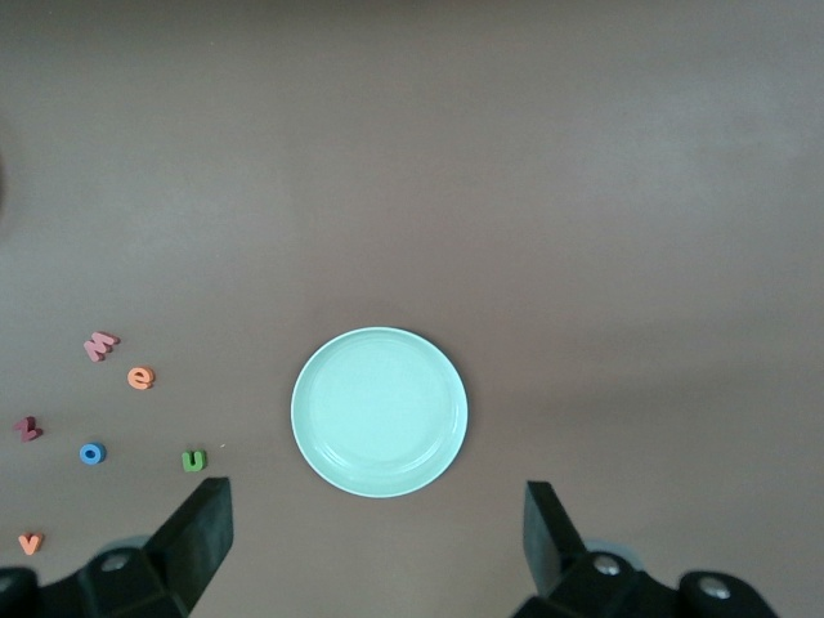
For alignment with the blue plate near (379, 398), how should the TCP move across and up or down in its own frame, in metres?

0.027 m to the left; 0.088 m down

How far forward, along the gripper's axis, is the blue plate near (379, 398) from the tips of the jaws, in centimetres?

40.4 cm

